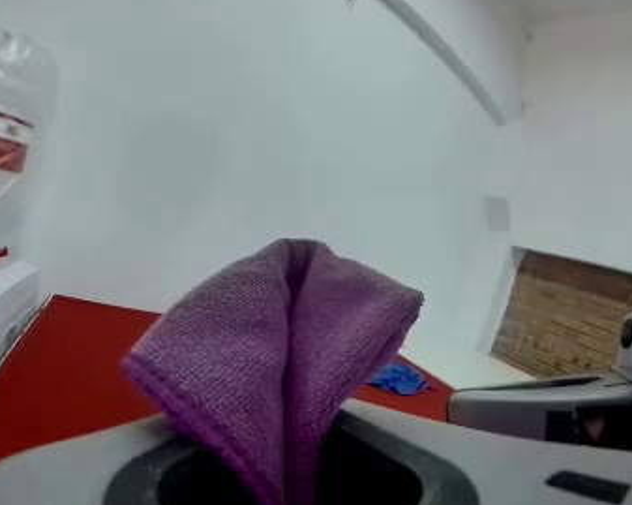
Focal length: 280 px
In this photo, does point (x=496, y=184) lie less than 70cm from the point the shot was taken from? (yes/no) No.
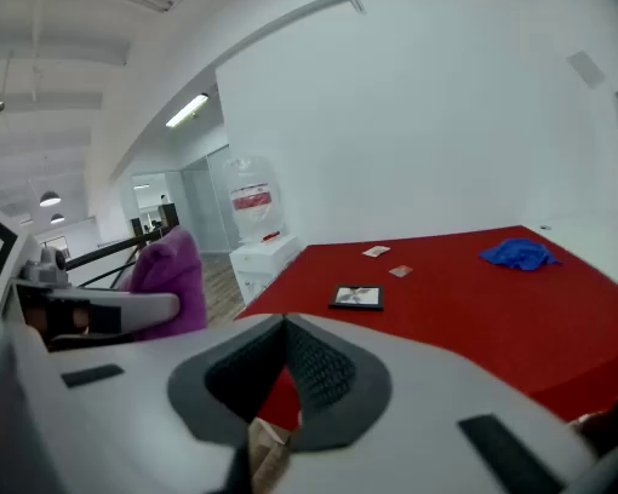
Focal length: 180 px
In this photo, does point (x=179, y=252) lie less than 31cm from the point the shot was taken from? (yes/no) Yes.
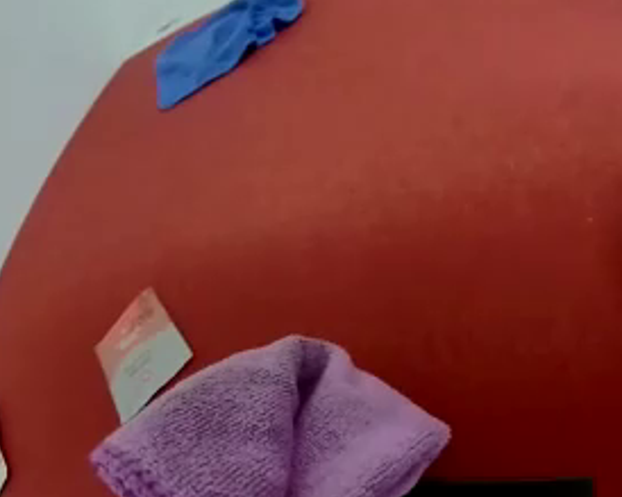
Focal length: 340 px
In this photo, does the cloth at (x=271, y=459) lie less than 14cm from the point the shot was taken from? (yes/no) Yes.
